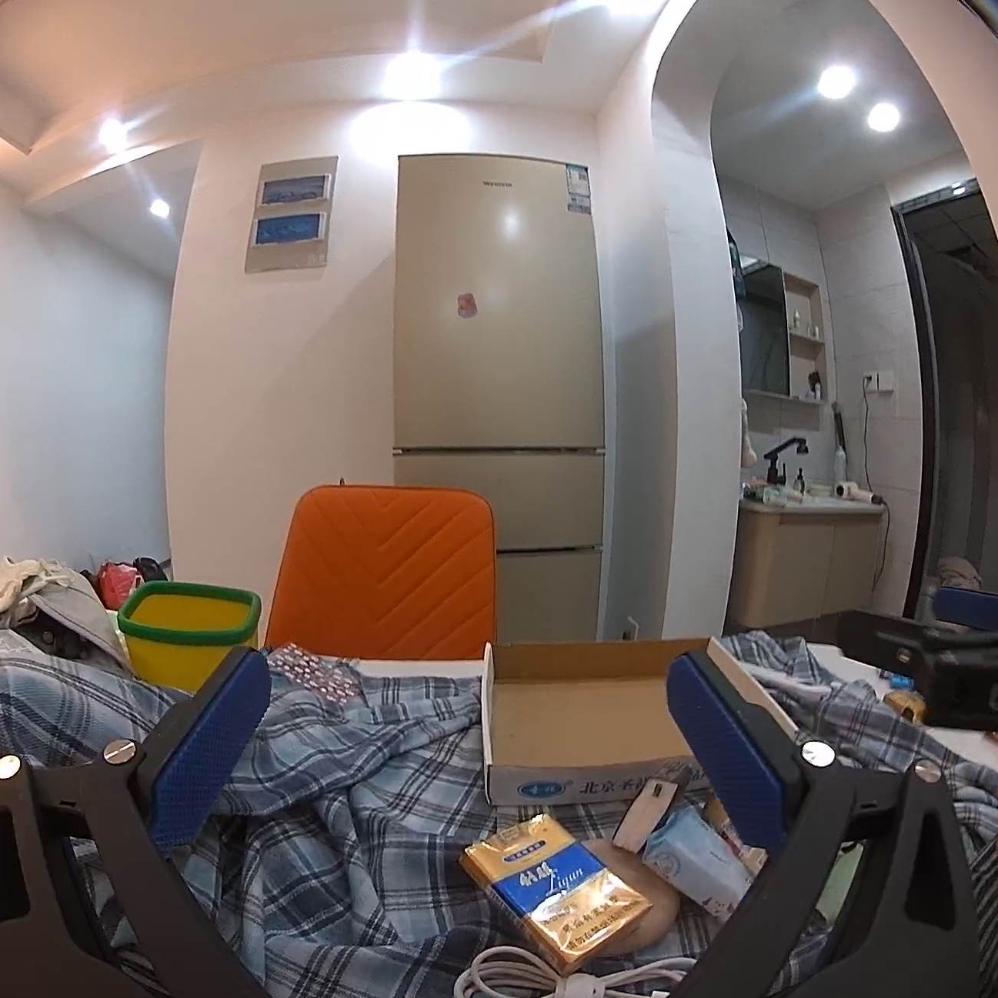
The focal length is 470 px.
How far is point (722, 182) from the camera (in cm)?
154.2
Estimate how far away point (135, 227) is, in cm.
202.7
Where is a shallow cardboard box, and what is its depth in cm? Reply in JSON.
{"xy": [575, 720], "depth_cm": 37.9}
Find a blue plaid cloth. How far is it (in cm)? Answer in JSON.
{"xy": [323, 859], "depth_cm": 21.7}
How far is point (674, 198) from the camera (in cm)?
112.5
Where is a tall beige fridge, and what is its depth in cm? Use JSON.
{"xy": [499, 338], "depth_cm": 107.9}
